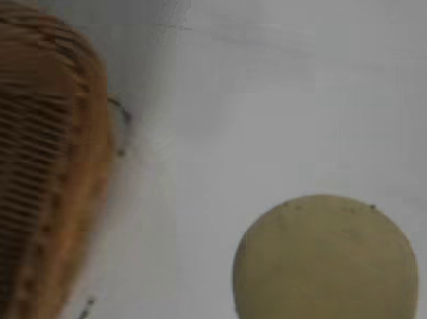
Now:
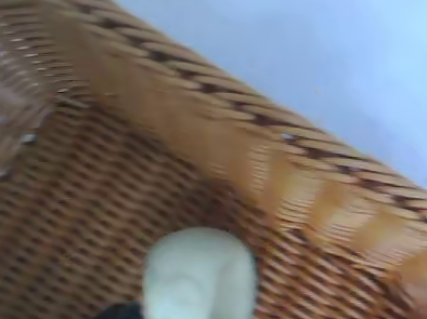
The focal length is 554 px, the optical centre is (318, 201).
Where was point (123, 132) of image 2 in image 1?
out of view
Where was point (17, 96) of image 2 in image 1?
out of view
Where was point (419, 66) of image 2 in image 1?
out of view
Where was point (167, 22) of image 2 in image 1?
out of view
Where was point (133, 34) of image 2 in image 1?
out of view
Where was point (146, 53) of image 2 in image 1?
out of view
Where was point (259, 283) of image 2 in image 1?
out of view
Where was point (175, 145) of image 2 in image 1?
out of view
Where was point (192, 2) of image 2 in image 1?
out of view
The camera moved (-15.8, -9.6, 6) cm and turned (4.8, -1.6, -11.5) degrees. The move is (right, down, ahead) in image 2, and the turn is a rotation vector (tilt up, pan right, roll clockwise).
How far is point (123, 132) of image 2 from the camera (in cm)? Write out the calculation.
In image 1: out of view, so can't triangulate
Depth ≈ 27.8 cm
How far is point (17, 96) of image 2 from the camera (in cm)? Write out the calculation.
In image 1: out of view, so can't triangulate
Depth ≈ 26.7 cm
